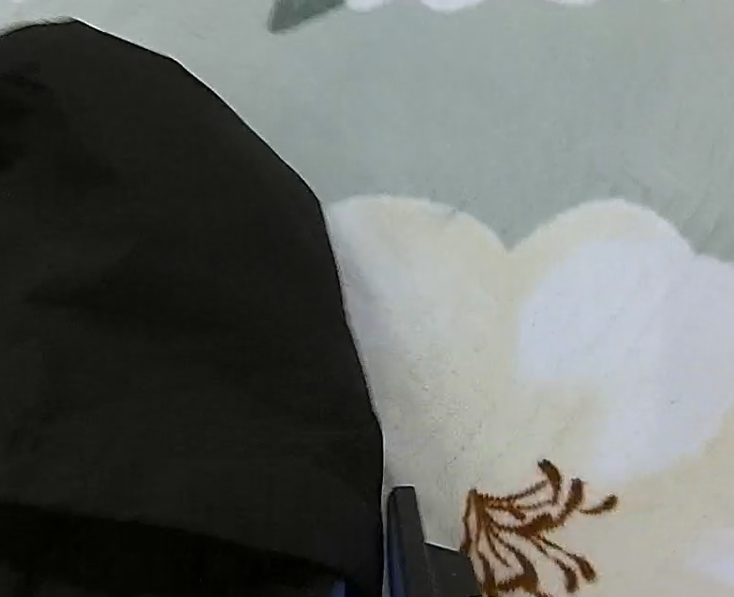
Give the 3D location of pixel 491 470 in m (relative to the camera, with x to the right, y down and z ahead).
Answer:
(0.032, 0.043, 0.138)

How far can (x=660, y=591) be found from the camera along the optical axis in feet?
0.37

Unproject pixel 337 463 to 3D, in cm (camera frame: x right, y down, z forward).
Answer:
(-0.6, 3.6, 12.0)

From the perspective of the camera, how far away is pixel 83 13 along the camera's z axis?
0.36m

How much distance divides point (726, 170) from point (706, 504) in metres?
0.12

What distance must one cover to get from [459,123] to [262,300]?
11.1cm

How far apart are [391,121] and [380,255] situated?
0.06 meters

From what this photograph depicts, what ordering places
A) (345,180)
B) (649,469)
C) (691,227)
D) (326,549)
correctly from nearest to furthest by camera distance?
(326,549) < (649,469) < (691,227) < (345,180)

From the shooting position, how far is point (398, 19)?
253mm

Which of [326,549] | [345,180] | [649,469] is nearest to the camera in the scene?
[326,549]

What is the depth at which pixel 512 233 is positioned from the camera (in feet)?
0.57

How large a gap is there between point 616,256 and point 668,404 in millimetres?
49

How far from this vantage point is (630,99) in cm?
19.8

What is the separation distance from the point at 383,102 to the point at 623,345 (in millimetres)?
133

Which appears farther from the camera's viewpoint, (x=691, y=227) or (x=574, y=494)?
(x=691, y=227)

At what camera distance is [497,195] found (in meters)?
0.18

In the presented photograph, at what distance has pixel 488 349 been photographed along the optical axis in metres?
0.16

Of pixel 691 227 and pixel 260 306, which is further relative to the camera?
pixel 691 227

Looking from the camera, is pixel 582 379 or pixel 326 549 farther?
pixel 582 379

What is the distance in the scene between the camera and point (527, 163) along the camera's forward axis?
18.9 centimetres

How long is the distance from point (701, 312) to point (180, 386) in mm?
144

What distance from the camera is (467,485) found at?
13.7 centimetres

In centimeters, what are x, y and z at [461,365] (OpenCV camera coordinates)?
(2.6, 1.8, 15.5)
